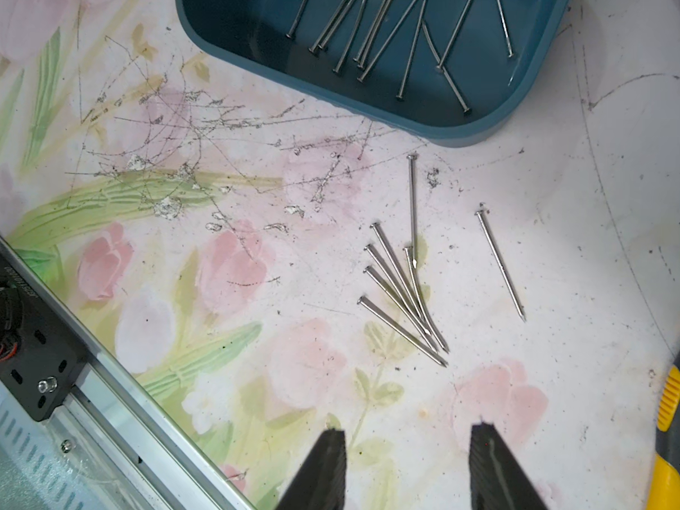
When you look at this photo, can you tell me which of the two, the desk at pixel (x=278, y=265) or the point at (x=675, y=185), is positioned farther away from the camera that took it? the desk at pixel (x=278, y=265)
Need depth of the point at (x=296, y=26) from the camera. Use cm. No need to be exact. 30 cm
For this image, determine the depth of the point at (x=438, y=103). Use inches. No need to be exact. 10 in
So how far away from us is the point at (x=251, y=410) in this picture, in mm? 315 mm
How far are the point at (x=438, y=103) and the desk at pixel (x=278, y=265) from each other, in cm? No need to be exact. 17 cm
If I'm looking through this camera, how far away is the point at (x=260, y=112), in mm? 318 mm
